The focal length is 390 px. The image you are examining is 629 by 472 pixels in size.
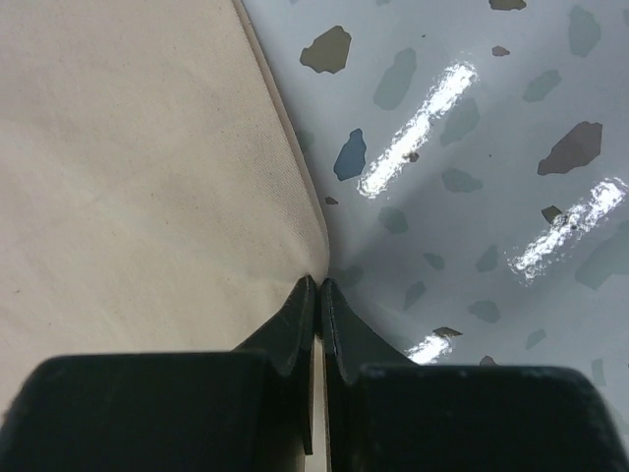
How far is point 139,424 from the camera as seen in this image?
0.03 metres

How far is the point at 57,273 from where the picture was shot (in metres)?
0.20

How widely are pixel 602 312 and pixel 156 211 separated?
0.572 ft

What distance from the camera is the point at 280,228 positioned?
0.15m

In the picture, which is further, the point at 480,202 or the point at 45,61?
the point at 45,61

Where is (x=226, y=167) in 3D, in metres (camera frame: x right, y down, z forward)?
(-0.038, -0.029, 0.152)

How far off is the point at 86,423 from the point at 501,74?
0.449 feet

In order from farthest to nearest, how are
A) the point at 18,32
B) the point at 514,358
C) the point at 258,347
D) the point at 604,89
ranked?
the point at 18,32
the point at 514,358
the point at 604,89
the point at 258,347

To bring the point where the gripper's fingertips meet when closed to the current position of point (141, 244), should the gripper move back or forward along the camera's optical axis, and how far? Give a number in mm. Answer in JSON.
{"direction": "forward", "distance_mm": 25}

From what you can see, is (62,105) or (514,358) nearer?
(514,358)

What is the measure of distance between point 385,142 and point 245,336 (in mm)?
103

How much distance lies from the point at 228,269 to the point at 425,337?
0.09 m

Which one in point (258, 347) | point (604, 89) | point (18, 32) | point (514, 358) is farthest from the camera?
point (18, 32)

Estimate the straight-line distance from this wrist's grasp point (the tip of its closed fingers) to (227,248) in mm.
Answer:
43

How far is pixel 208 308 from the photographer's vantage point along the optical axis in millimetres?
174

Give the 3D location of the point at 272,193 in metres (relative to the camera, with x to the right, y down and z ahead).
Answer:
(-0.019, -0.019, 0.149)

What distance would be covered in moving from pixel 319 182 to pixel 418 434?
127mm

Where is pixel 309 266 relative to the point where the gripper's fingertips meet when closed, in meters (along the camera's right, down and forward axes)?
(-0.004, -0.008, 0.004)

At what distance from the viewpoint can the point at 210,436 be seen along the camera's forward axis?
0.03m

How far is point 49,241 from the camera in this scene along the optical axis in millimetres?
191

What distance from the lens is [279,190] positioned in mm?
149

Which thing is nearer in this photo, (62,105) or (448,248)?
(448,248)

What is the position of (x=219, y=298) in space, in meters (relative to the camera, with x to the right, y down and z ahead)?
(-0.046, 0.025, 0.171)

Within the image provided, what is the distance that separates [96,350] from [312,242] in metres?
0.14

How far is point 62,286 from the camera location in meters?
0.20

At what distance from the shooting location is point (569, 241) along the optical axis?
127 mm

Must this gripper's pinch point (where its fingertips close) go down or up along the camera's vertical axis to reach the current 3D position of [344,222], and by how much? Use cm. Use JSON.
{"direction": "up", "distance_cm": 2.5}
